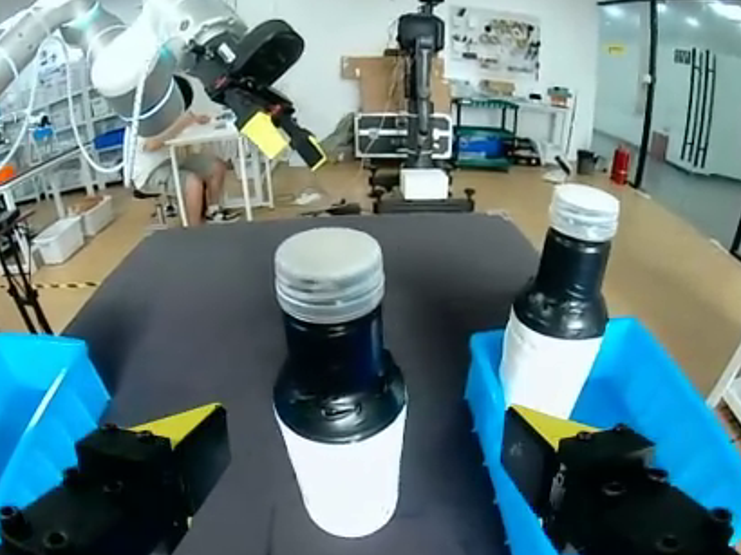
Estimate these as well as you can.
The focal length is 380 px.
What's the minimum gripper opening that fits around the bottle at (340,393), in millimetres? 57mm
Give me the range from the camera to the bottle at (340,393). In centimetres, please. 15cm
